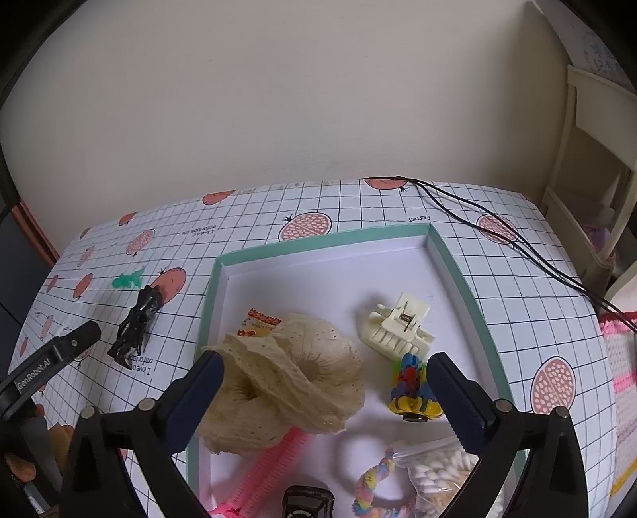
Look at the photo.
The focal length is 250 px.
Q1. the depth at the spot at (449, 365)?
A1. about 8.5 centimetres

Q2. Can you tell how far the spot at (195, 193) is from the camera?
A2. about 43.3 centimetres

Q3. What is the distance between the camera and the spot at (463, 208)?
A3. about 29.4 centimetres

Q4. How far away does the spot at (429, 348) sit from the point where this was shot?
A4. about 15.1 centimetres

